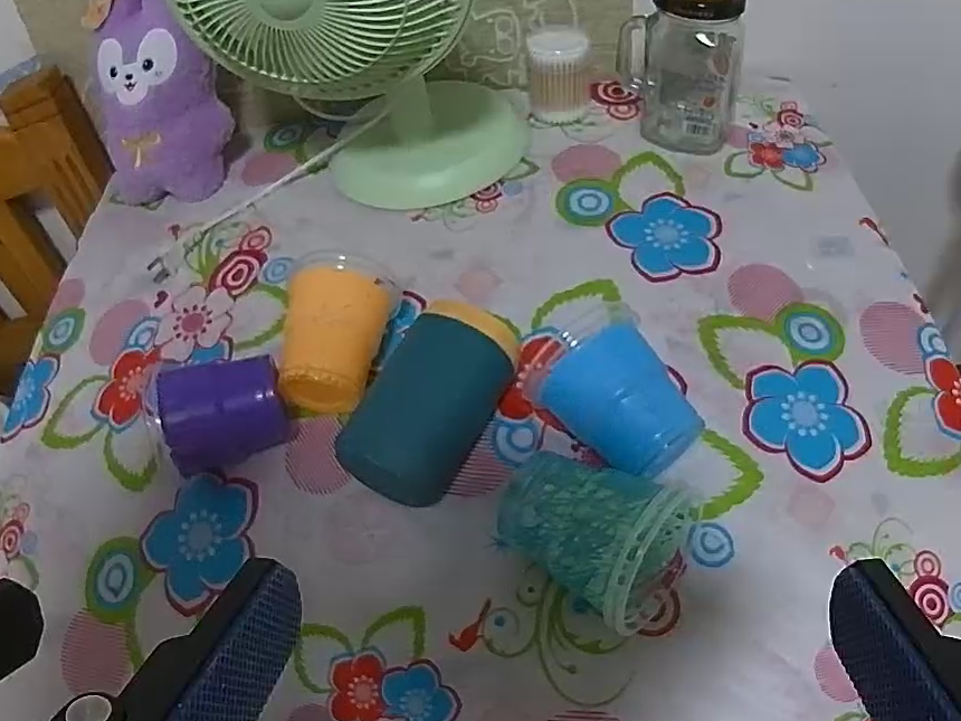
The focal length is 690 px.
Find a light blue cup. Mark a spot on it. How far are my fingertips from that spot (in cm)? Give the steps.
Where the fingertips would meet: pixel (569, 566), depth: about 12.9 cm
Light blue cup: pixel (619, 395), depth: about 35.1 cm
Forward = object depth - fingertip depth = 35.1 - 12.9 = 22.2 cm
Right of the fingertips: about 2.7 cm
Down from the fingertips: about -2.7 cm
Straight-line distance = sqrt(forward^2 + right^2 + down^2) = sqrt(22.2^2 + 2.7^2 + (-2.7)^2) = 22.5 cm
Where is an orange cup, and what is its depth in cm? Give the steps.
Pixel: (334, 339)
Opposite edges: (324, 416), (343, 268)
Size in the image = sqrt((343 - 324)^2 + (416 - 268)^2) = 149 px
Physical size: about 9.1 cm
Distance from the camera = focal length * physical size / size in the image = 690 * 9.1 / 149 = 42.1 cm
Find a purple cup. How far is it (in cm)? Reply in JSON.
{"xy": [222, 414], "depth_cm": 35.7}
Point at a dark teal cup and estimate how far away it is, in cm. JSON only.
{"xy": [424, 400], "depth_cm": 35.8}
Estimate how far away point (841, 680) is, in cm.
30.8
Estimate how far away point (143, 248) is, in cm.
52.4
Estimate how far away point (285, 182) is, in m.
0.561
